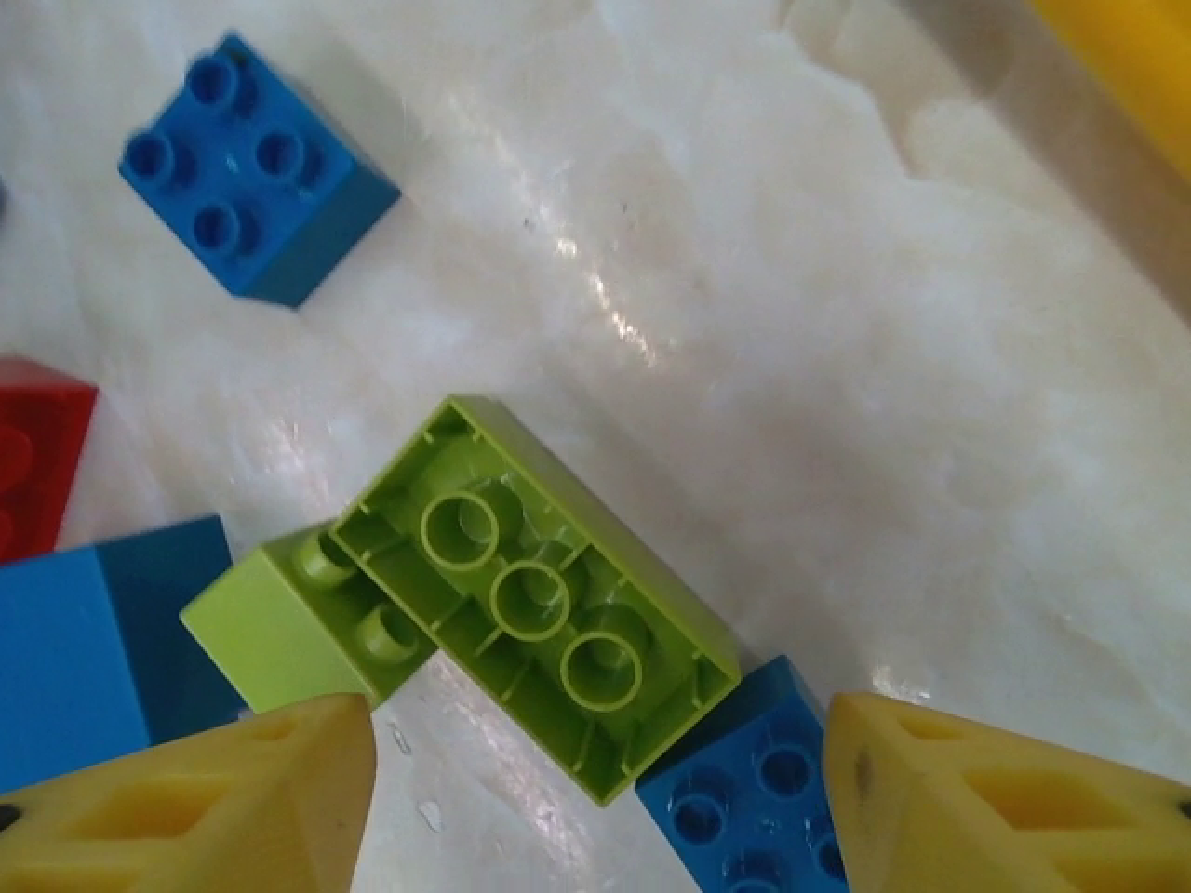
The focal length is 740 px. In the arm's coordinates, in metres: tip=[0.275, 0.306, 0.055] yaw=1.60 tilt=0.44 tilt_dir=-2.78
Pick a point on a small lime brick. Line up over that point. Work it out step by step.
Small lime brick: at (280, 624)
Spot straight below the gripper: (622, 670)
Offset right in the image ≈ -0.053 m
Offset up in the image ≈ 0.009 m
Image right, in the arm's axes = (cos(yaw), sin(yaw)) = (cos(1.60), sin(1.60)) = (-0.029, 1.000)
Image up, in the arm's axes = (-sin(yaw), cos(yaw)) = (-1.000, -0.029)
Move = offset right * image right + offset up * image up = -0.053 * (-0.029, 1.000) + 0.009 * (-1.000, -0.029) = (-0.007, -0.053) m
New position = tip + move = (0.275, 0.306) + (-0.007, -0.053) = (0.268, 0.253) m
Distance to move = sqrt((-0.007)^2 + (-0.053)^2) = 0.053 m
Lined up before the move (within 0.02 m)? 0.053 >= 0.02, so no
